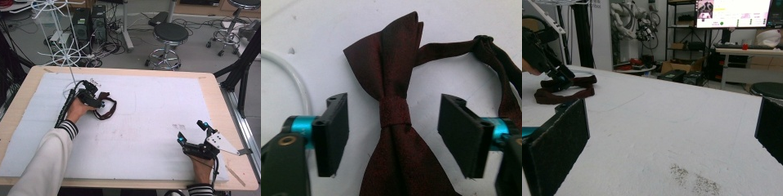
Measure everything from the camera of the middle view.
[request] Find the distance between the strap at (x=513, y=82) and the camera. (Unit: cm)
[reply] roughly 12.2 cm
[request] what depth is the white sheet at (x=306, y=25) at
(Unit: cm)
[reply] roughly 14.4 cm
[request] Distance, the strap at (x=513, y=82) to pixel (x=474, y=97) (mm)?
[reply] roughly 25 mm
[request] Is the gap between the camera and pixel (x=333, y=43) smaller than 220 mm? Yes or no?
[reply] yes
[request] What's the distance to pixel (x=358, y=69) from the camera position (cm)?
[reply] roughly 10.0 cm
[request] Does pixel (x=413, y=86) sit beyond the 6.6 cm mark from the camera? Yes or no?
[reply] yes
